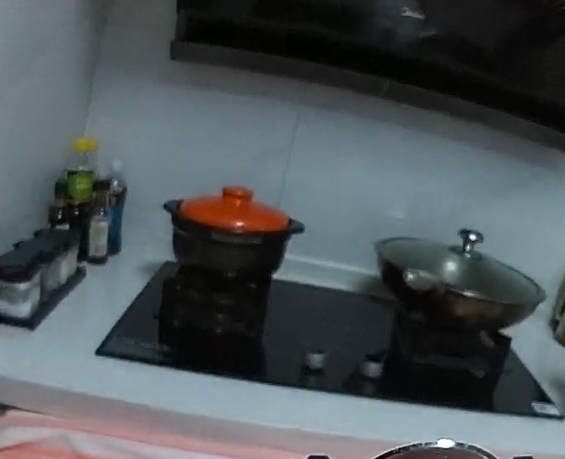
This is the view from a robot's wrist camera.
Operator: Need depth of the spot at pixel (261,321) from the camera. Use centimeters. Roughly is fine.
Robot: Approximately 87 centimeters.
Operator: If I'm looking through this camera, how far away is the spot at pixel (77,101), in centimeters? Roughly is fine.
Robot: 104 centimeters.
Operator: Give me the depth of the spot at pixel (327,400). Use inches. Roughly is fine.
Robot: I'd estimate 27 inches.
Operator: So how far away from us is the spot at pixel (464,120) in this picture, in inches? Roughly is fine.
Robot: 43 inches.
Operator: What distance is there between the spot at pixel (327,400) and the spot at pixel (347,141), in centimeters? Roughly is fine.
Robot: approx 61 centimeters
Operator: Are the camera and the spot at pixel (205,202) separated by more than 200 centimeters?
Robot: No.
